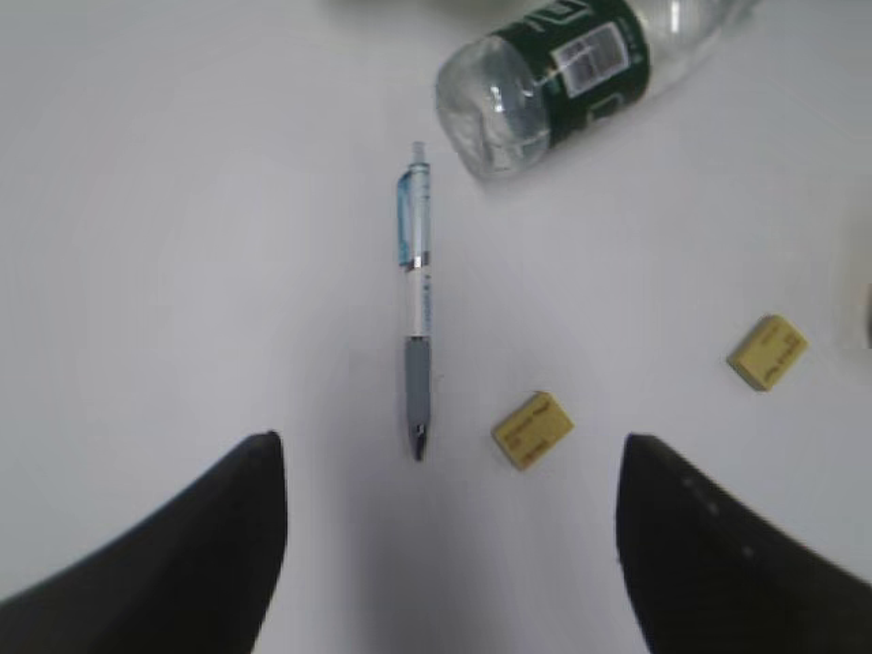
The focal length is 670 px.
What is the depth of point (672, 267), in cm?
33.3
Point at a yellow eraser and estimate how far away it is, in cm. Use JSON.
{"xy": [540, 423], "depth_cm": 30.5}
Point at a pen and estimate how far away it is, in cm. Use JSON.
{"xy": [413, 190], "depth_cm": 31.5}
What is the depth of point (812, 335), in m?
0.337
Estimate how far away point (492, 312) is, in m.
0.319
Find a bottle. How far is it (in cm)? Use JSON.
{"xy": [549, 75], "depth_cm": 27.6}
